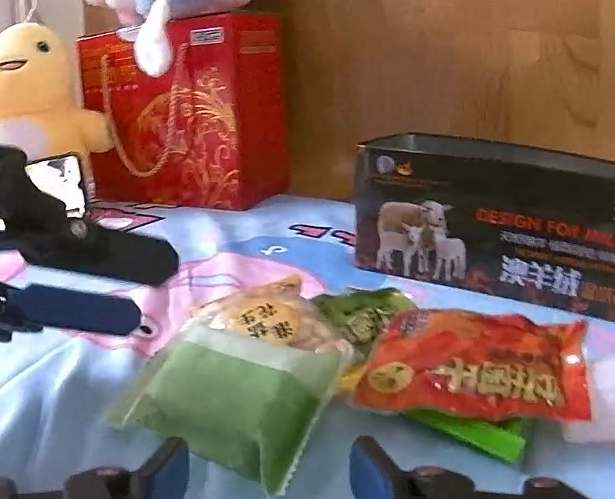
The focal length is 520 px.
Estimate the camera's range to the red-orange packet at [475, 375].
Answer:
18.1cm
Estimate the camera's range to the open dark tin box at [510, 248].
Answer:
29.7cm
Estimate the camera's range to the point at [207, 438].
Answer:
17.4cm
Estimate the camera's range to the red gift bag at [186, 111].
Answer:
49.3cm
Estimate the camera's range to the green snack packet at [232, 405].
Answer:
17.5cm
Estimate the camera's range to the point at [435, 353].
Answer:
19.6cm
